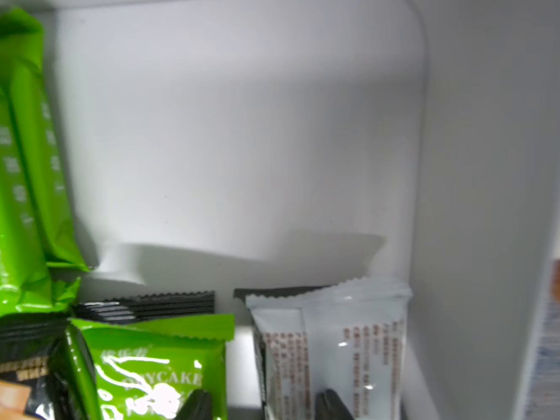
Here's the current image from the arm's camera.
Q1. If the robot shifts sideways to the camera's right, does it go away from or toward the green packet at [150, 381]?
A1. away from

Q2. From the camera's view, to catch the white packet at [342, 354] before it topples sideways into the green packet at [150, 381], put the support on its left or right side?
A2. left

